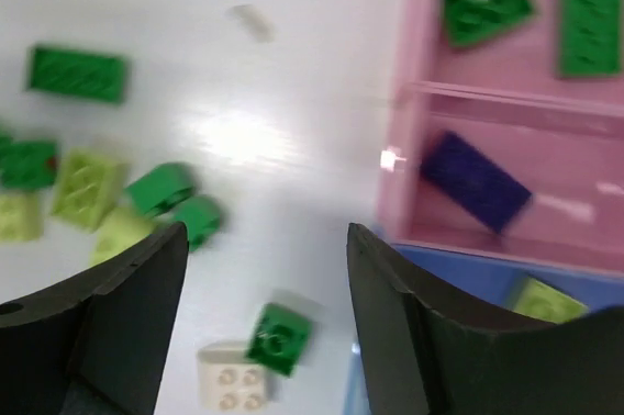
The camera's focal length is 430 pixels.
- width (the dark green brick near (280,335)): 31 millimetres
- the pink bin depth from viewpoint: 257 millimetres
